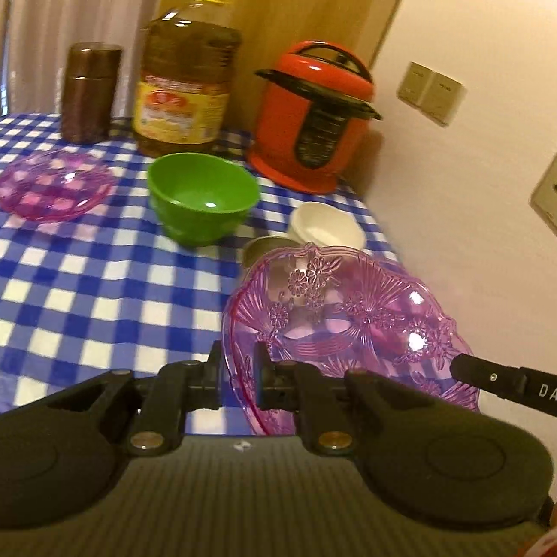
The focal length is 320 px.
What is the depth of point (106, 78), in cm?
47.5
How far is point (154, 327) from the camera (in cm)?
31.5
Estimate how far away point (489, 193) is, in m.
0.360
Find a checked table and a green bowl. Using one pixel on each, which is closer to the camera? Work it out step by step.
Checked table: pixel (35, 300), depth ≈ 29.2 cm
Green bowl: pixel (203, 199), depth ≈ 46.5 cm
Compare the depths: 29.2 < 46.5
Closer to the camera: checked table
